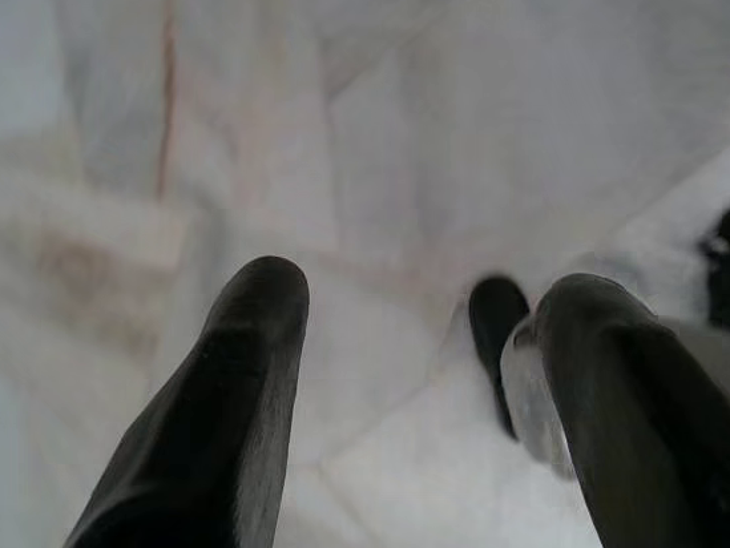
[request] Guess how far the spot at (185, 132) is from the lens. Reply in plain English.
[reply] 652 millimetres from the camera.
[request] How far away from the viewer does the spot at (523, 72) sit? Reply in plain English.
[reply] Estimated at 598 millimetres.
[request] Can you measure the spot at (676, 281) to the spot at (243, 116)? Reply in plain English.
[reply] It's about 533 millimetres.
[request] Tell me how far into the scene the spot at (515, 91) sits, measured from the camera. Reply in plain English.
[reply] Depth: 601 millimetres.
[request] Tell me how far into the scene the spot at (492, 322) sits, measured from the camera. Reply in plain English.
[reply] The spot at (492, 322) sits about 608 millimetres away.
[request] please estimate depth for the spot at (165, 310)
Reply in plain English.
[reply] Its depth is about 682 millimetres.
